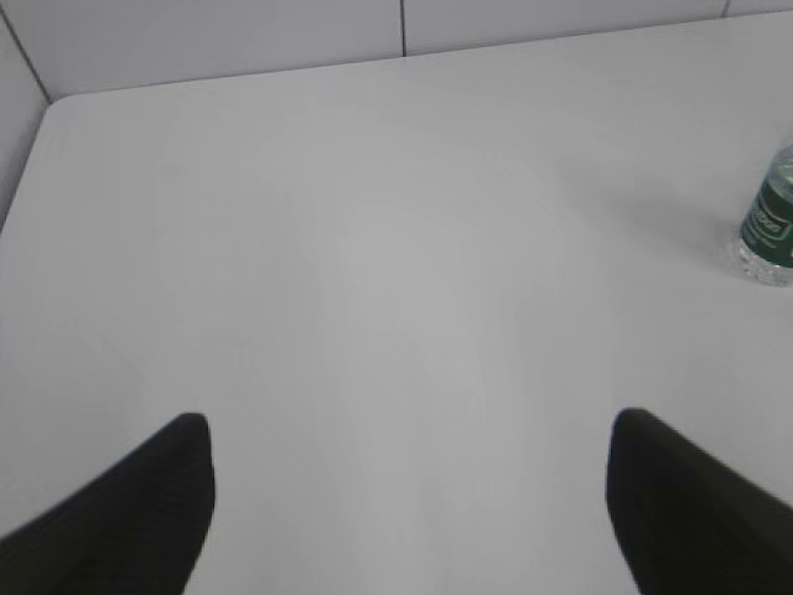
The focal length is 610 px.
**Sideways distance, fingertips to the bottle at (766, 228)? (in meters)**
0.253 m right

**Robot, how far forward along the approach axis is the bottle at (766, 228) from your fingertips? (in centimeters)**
31.6 cm

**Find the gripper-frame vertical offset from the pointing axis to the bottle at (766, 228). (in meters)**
0.047 m down

